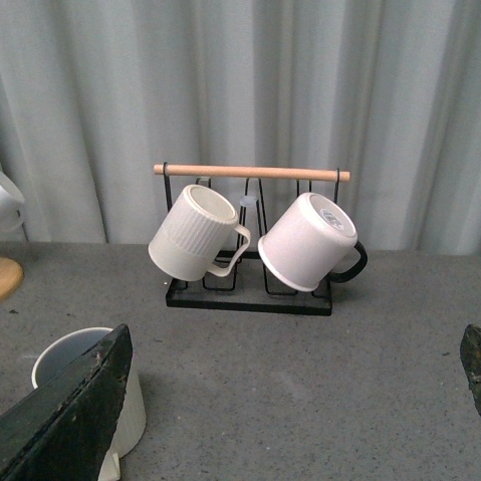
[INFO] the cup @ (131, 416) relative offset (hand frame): left: 117 millimetres, then down: 233 millimetres, then forward: 149 millimetres
